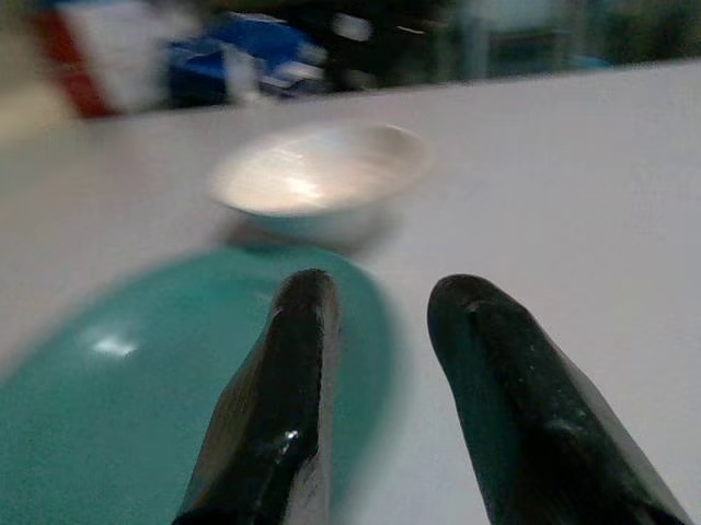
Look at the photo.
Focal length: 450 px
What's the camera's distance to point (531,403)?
6.0 centimeters from the camera.
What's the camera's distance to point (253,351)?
7.0 centimeters from the camera.
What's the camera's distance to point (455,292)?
8.9 centimeters from the camera.
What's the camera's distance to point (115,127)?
77.4 centimeters from the camera.
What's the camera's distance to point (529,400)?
6.0 centimeters from the camera.
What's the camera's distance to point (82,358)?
23.8 centimeters from the camera.
